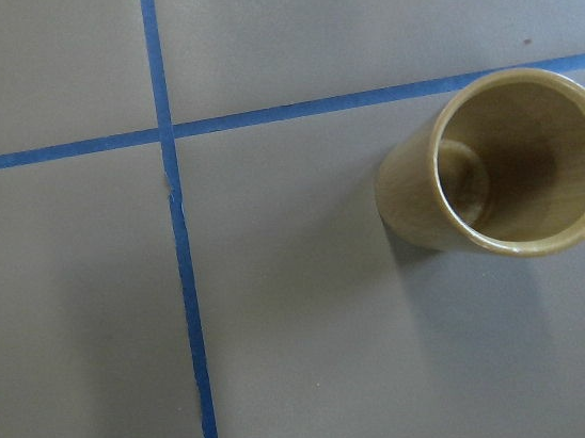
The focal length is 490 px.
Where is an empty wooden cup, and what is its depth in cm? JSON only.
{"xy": [499, 168], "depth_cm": 31.5}
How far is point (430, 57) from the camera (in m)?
0.35
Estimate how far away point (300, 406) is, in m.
0.34
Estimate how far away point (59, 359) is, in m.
0.36
